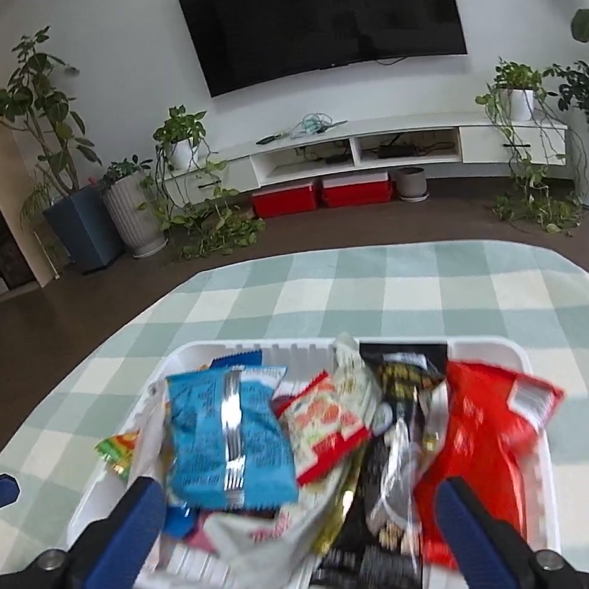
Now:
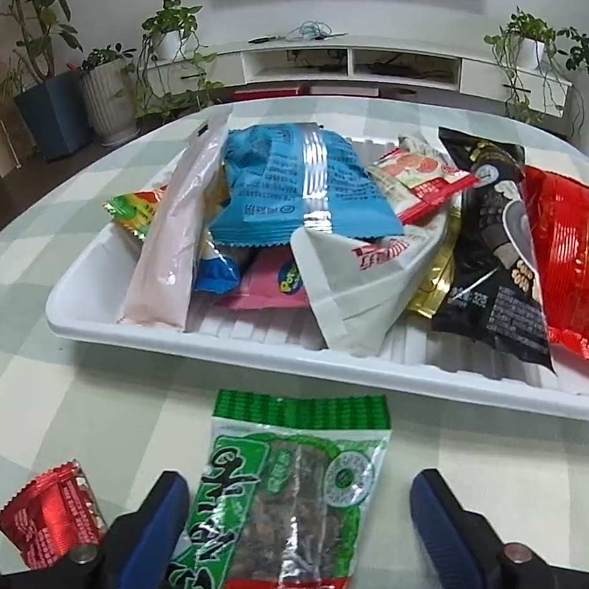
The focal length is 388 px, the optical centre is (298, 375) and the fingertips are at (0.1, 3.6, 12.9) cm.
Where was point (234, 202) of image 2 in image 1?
[177, 470]
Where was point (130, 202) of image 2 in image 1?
[114, 446]
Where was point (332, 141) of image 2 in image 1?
[250, 401]
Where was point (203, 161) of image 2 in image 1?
[156, 423]
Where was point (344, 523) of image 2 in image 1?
out of view
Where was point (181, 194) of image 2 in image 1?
[144, 453]
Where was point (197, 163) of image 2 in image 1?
[153, 423]
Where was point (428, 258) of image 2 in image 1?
[318, 518]
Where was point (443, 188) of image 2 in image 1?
[338, 445]
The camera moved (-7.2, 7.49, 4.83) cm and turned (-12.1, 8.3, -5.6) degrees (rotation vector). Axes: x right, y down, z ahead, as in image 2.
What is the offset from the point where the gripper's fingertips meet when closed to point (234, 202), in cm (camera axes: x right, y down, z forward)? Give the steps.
Same point in image 1: (177, 470)
Lens distortion: too large to triangulate
Depth by eye ≈ 14.8 cm
Right of the camera ≈ -2.7 cm
Down from the camera ≈ -7.2 cm
Offset = (right, down, depth) − fingertips = (-2.7, -7.2, 14.8) − (0.1, 3.6, 12.9) = (-2.8, -10.8, 1.9) cm
If I closed now, would that point be between the fingertips? no
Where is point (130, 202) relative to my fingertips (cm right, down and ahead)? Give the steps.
Same point in image 1: (114, 446)
Lens distortion: too large to triangulate
Depth by eye ≈ 17.6 cm
Right of the camera ≈ -8.8 cm
Down from the camera ≈ -9.1 cm
Offset = (right, down, depth) − fingertips = (-8.8, -9.1, 17.6) − (0.1, 3.6, 12.9) = (-8.9, -12.7, 4.7) cm
If I closed now, would that point be between the fingertips? no
